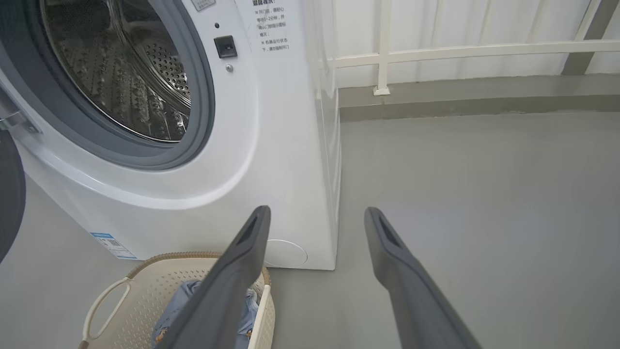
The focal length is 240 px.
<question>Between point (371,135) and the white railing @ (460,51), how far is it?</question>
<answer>approx. 480 millimeters</answer>
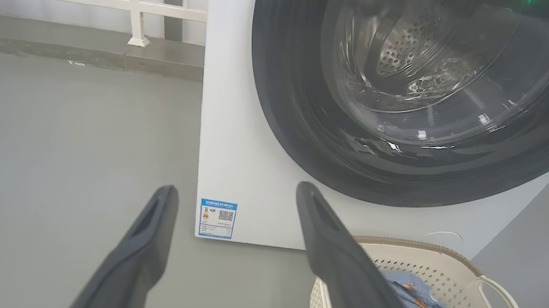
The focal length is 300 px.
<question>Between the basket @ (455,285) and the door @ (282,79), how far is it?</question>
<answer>approx. 466 millimeters</answer>
